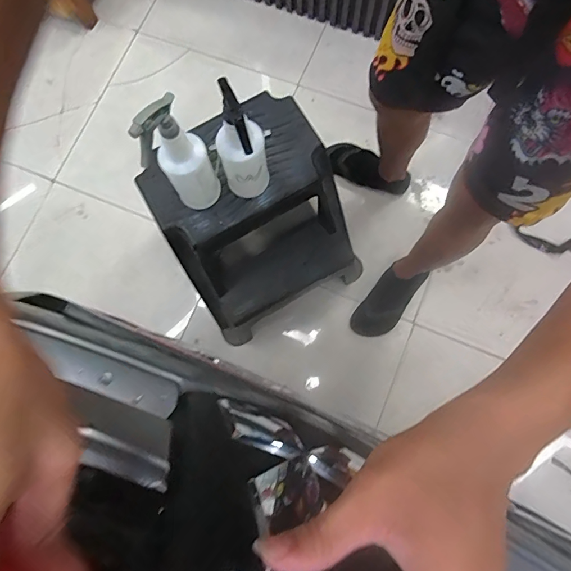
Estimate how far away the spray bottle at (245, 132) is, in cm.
76.7
